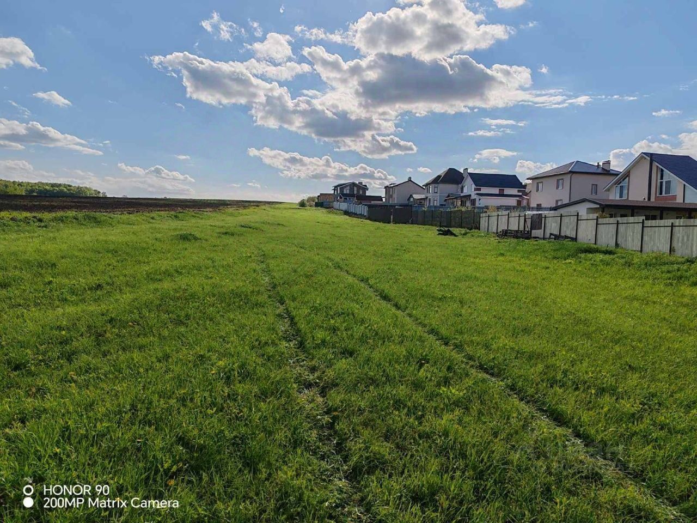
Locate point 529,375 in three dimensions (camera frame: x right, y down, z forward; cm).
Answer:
(233, 147, 435)

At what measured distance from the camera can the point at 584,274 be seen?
11227mm

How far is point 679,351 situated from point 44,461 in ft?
26.3

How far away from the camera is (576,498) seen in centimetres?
263

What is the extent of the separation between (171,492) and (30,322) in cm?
507

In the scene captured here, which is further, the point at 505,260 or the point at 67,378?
the point at 505,260

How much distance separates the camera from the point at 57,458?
8.86 feet

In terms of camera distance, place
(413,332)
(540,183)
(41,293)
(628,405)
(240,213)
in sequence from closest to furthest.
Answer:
1. (628,405)
2. (413,332)
3. (41,293)
4. (240,213)
5. (540,183)

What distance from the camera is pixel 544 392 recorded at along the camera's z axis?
13.2 feet

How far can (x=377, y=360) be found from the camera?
4703 mm

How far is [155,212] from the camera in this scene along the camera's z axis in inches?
1099

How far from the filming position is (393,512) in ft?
8.04

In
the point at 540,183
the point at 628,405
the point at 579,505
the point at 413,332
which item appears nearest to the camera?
the point at 579,505

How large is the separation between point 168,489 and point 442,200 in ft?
245

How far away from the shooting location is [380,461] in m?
2.94

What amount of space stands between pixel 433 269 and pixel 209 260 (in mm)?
7265

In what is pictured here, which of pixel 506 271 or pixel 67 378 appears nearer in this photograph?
pixel 67 378

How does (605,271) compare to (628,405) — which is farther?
(605,271)

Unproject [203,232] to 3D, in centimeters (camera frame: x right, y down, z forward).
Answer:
(-737, -148, 1717)

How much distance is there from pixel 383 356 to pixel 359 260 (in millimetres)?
7767

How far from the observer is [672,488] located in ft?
9.02

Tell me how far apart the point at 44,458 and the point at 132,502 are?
0.92m

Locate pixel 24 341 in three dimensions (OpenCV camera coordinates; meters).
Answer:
(-4.72, 1.17, 4.91)
